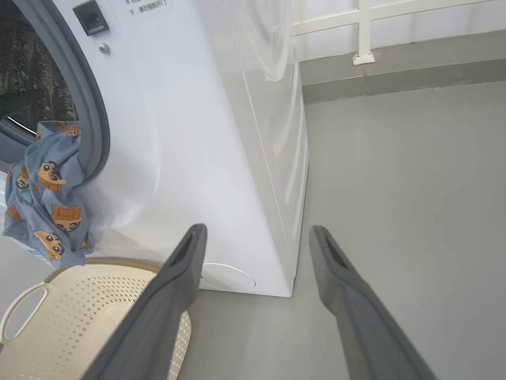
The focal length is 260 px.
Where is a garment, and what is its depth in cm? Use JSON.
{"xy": [45, 219], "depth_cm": 32.1}
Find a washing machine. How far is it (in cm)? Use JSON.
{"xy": [168, 72], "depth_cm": 18.5}
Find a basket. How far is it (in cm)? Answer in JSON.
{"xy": [94, 291], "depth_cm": 51.3}
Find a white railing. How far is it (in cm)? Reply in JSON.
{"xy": [361, 16], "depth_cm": 77.3}
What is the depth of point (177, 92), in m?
0.195
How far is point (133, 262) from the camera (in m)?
0.431
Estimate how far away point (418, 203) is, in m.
0.513
